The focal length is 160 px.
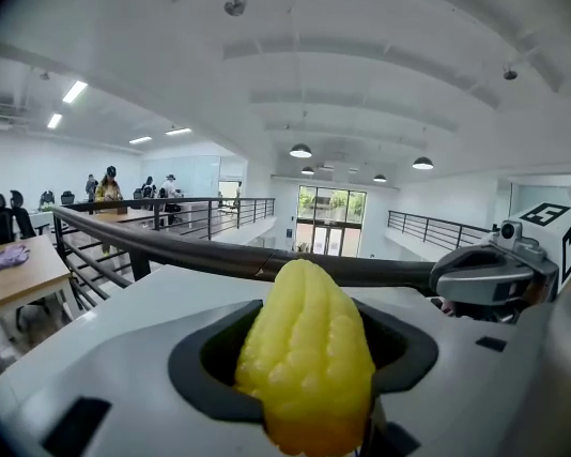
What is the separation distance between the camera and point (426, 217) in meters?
4.23

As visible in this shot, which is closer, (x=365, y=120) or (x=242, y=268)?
(x=242, y=268)

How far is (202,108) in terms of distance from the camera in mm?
2141

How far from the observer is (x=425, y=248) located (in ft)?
13.31

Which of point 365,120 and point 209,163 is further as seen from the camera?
point 209,163

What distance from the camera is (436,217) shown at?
3.89 metres

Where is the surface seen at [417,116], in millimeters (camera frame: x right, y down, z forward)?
(3126, -2722, 2644)

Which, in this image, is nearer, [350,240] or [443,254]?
[443,254]

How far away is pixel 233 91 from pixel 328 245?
23.584ft

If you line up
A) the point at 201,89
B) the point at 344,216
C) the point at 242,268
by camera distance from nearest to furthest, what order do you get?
the point at 242,268 < the point at 201,89 < the point at 344,216

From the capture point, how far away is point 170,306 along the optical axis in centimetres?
17.9

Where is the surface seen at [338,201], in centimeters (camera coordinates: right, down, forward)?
(251.9, -128.0, 738.5)

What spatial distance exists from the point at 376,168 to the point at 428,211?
277.9 cm

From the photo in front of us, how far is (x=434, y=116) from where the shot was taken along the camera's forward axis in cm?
239.7

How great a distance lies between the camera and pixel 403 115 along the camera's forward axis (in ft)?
9.17

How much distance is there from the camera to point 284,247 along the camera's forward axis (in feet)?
26.16

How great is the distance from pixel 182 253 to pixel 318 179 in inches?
293.73

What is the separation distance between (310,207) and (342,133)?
3860 millimetres

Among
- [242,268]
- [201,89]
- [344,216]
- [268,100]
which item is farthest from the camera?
[344,216]

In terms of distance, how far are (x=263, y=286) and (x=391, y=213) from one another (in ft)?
26.64

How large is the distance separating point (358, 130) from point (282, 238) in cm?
561.9

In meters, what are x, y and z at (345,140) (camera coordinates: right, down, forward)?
(1.922, -2.861, 4.609)

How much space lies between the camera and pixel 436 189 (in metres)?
4.07
